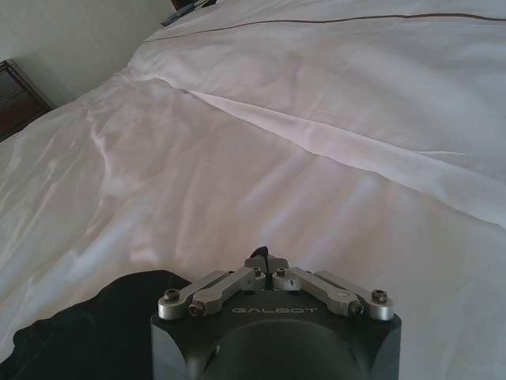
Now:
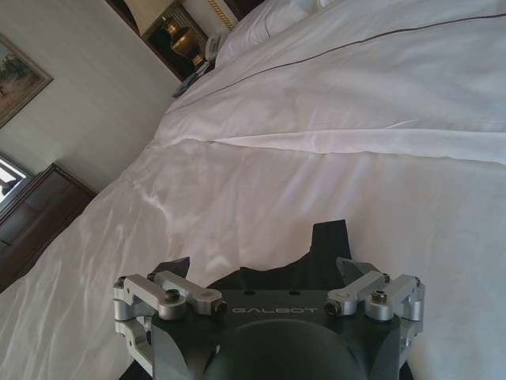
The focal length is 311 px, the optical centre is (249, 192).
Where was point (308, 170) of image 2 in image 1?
[291, 170]
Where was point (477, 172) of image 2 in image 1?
out of view
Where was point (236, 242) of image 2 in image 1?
[175, 238]
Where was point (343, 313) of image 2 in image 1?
on the gripper
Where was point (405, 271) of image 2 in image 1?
out of view
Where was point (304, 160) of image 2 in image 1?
[290, 154]
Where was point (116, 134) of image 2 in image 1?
[90, 48]
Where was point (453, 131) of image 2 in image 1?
out of view
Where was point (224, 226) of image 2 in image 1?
[166, 210]
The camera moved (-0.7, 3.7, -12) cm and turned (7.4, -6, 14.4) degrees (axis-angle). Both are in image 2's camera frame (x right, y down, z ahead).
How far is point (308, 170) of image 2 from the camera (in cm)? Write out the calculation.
Same point in image 1: (291, 170)
Lens distortion: small
With the camera's turn undone = (291, 170) rotated by (-7.4, 6, -14.4) degrees = (322, 196)
Parallax in y = 196 - 170 = 26 px
Pixels from centre = 196 - 192 = 4 px
Depth = (focal length · move down - pixels from centre · move ahead) / parallax = (311 · 3.7 - 4 · (-12)) / 26 = (1150.7 - (-48)) / 26 = 1198.7 / 26 = 46.1 cm
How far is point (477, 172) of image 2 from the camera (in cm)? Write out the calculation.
Same point in image 1: out of view, so can't triangulate
Estimated depth ≈ 27.7 cm
